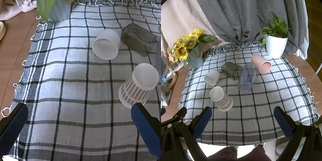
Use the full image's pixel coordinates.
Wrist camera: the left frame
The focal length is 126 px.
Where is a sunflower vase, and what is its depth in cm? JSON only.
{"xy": [58, 7], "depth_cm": 40.7}
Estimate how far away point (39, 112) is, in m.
0.277
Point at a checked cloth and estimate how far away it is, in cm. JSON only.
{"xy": [81, 93], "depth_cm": 29.6}
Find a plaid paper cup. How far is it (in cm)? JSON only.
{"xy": [139, 85], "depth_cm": 20.0}
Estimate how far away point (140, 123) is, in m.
0.086
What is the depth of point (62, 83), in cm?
31.6
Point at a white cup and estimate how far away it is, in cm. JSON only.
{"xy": [106, 47], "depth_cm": 31.2}
